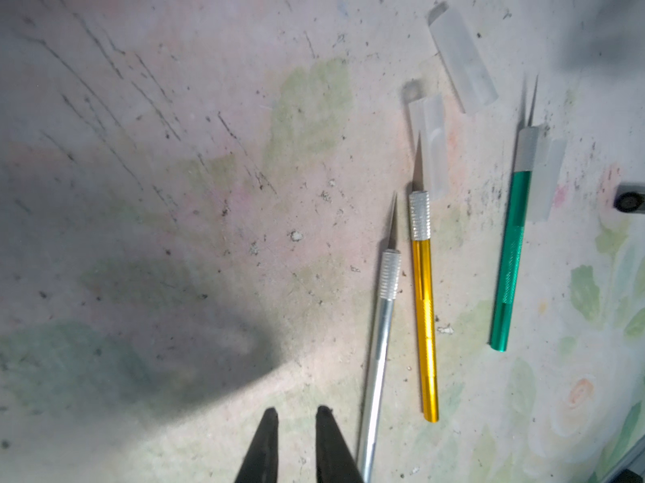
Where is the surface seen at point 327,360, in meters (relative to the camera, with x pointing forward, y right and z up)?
(0.118, 0.002, -0.049)

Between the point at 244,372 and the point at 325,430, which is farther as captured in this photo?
the point at 244,372

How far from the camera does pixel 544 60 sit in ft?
0.502

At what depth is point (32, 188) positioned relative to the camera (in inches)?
2.71

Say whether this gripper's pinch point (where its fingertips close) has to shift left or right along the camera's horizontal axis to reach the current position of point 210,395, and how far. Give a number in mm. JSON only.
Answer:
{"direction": "left", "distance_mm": 34}

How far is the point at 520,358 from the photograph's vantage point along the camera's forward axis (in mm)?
178

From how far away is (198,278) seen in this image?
0.298 ft

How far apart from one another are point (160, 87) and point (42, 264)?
0.060 metres

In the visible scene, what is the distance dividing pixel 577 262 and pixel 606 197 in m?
0.043

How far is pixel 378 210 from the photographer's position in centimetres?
12.1

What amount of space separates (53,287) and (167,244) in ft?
0.109

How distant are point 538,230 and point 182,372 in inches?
7.75

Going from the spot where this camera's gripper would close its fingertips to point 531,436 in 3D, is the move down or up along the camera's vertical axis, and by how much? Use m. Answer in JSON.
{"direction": "down", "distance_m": 0.072}

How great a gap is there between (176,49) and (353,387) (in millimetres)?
140

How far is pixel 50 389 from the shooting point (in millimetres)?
74

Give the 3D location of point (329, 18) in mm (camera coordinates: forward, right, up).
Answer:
(102, 2, 74)

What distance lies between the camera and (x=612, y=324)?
22.1 cm

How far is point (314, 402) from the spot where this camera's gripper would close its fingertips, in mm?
28

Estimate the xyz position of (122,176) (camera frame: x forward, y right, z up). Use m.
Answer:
(0.078, -0.061, 0.018)

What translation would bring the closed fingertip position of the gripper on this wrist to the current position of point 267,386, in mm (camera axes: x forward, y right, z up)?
(15, -14, 0)

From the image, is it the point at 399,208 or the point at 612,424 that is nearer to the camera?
the point at 399,208

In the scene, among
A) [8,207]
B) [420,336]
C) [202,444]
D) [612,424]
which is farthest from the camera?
[612,424]

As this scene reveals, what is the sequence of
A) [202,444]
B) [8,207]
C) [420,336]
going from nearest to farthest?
[8,207] → [202,444] → [420,336]

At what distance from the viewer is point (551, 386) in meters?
0.198

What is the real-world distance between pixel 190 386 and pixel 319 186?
0.085 m

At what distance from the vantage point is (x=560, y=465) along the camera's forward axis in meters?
0.219

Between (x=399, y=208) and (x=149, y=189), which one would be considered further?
(x=399, y=208)
